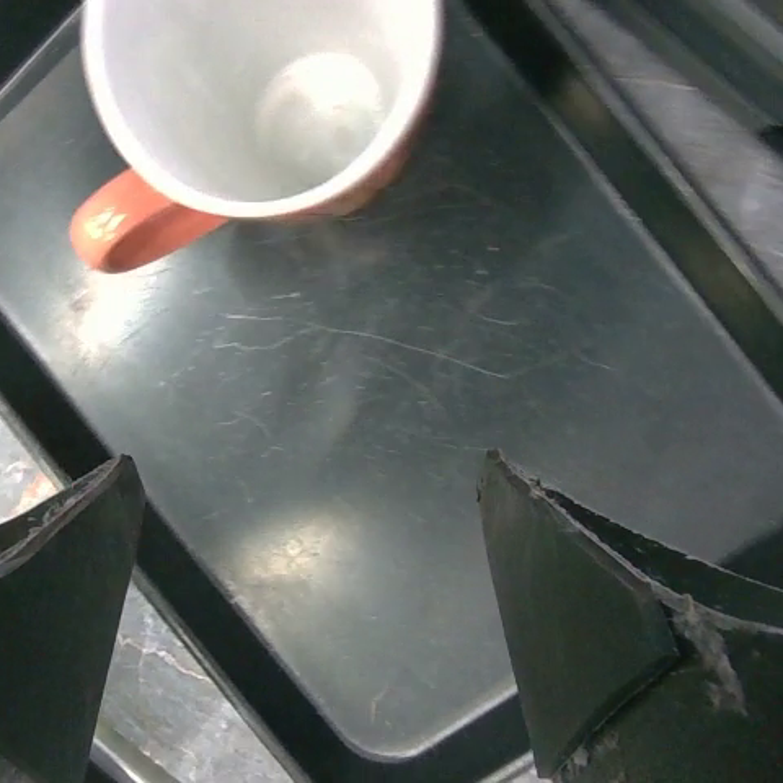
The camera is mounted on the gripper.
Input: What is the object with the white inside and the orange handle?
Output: A mug.
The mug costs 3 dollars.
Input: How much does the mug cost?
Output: The mug costs 3 dollars.
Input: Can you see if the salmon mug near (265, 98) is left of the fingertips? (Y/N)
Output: Y
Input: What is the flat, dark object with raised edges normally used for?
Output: Holding or carrying things.
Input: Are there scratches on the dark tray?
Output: Yes, there are.
